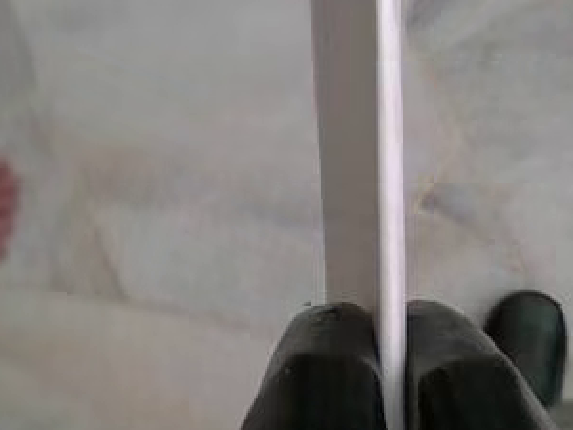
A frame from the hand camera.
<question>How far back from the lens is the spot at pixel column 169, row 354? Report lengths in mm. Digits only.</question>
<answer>708</answer>
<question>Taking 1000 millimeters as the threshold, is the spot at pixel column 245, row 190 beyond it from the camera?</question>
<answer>nope</answer>
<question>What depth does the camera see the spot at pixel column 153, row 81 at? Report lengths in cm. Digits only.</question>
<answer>74.4</answer>
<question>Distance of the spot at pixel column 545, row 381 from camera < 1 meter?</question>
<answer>yep</answer>
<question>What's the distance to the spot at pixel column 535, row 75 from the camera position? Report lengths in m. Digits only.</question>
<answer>0.671</answer>
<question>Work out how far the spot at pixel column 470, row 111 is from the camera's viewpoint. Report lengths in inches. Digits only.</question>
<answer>26.6</answer>
